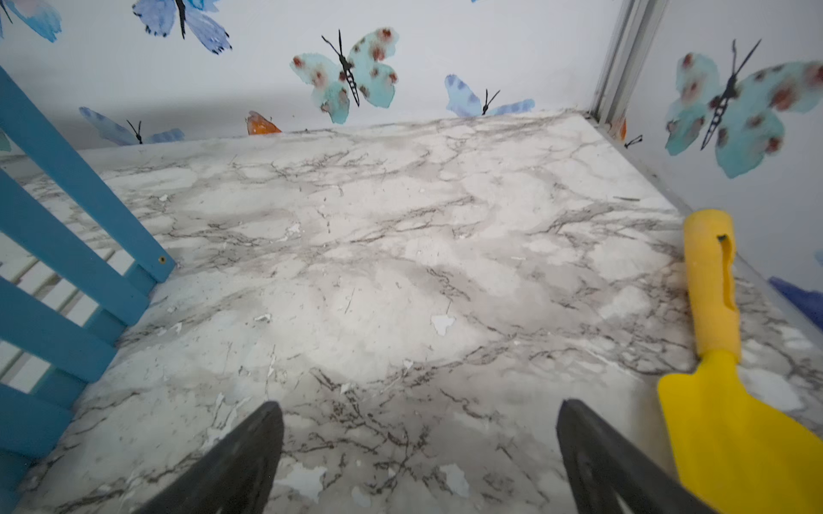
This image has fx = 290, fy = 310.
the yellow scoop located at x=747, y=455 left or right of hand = Right.
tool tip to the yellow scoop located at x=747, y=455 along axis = 1.5 centimetres.
